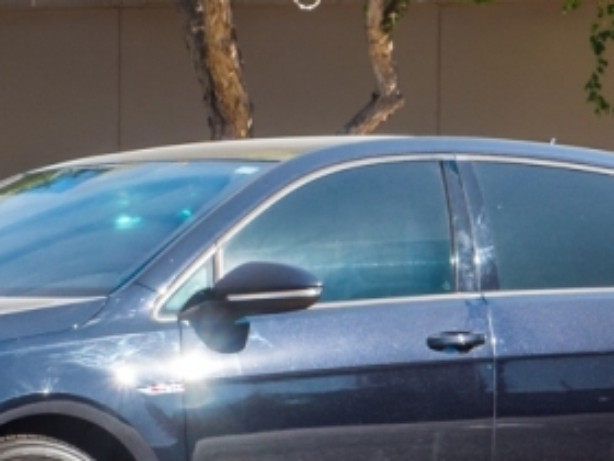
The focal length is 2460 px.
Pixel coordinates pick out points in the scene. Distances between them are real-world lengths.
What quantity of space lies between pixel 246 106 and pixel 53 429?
14.6m

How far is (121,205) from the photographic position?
26.3 feet

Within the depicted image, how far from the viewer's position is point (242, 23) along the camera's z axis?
2403cm

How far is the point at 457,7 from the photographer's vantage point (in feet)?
76.7

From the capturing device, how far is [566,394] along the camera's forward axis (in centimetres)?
816

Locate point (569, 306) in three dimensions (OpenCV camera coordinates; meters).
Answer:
(0.87, 0.25, 8.30)

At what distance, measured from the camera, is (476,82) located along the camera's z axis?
23361 mm

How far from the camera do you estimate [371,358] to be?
304 inches

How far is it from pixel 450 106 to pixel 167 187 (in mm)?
15561

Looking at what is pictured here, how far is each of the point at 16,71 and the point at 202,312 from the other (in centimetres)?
1760

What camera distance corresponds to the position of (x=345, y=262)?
7934mm

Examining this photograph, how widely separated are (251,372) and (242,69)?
52.3 ft

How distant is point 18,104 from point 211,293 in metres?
17.6

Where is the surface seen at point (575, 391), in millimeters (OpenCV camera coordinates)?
(881, 531, 8178)

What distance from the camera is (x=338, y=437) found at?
763cm

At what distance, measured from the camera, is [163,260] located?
7.54 m

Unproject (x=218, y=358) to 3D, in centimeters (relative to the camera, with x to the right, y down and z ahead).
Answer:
(-27, 39, 744)

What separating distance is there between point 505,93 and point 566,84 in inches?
22.8
